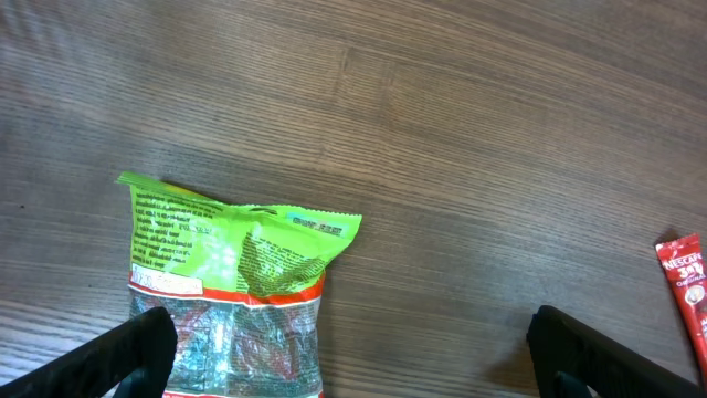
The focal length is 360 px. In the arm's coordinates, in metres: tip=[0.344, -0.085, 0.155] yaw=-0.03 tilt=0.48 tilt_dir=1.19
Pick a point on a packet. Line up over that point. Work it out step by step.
Packet: pixel (229, 261)
Going straight down, the gripper lands at: (315, 250)
Gap right in the picture ~ -0.052 m
Gap up in the picture ~ -0.004 m
Picture right, in the arm's axes = (cos(yaw), sin(yaw)) = (cos(-0.03), sin(-0.03)) = (1.000, -0.030)
Picture up, in the arm's axes = (-sin(yaw), cos(yaw)) = (0.030, 1.000)
Move = gap right * picture right + gap up * picture up = -0.052 * (1.000, -0.030) + (-0.004) * (0.030, 1.000) = (-0.052, -0.002) m
Target = tip + move = (0.344, -0.085) + (-0.052, -0.002) = (0.292, -0.087) m
Distance to move = sqrt((-0.052)**2 + (-0.002)**2) = 0.052 m
Already lined up (within 0.02 m)? 0.052 >= 0.02, so no
